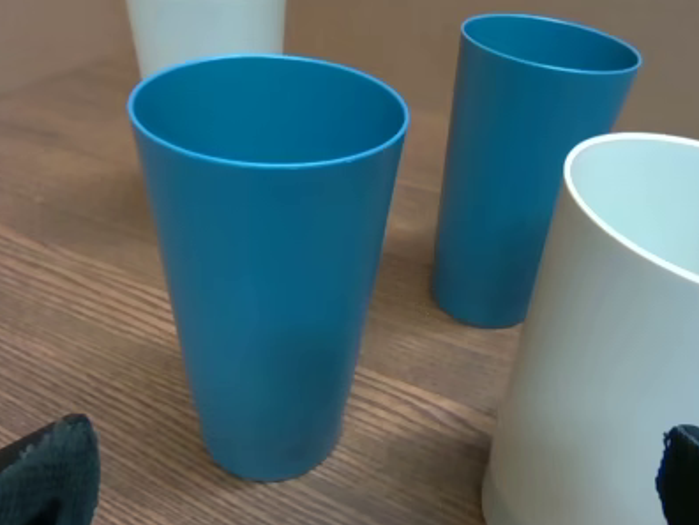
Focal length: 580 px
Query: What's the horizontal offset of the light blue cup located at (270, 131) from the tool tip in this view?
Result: Roughly 5cm to the left.
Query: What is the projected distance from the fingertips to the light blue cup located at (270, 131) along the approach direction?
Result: Roughly 16cm.
